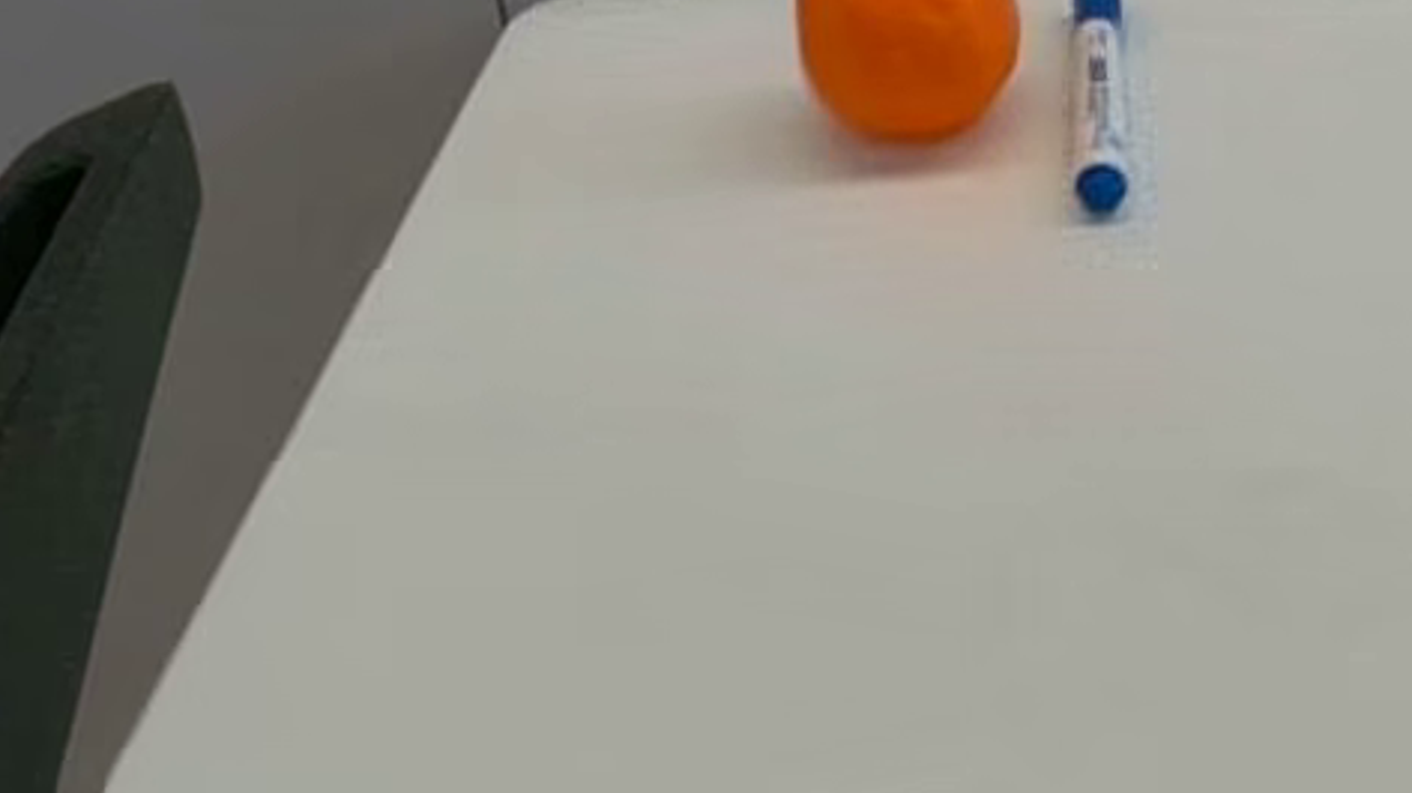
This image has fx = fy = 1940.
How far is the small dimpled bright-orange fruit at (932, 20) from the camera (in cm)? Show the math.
Real span ≈ 7.0 cm
Edge pixels: (800, 20), (1018, 20)
Apparent span = 1018 - 800 = 218 px
Depth = focal length * real span / apparent span = 1940 * 7.0 / 218 = 62.3 cm
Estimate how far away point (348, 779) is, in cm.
44.1
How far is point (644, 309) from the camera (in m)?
0.589
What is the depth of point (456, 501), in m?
0.524
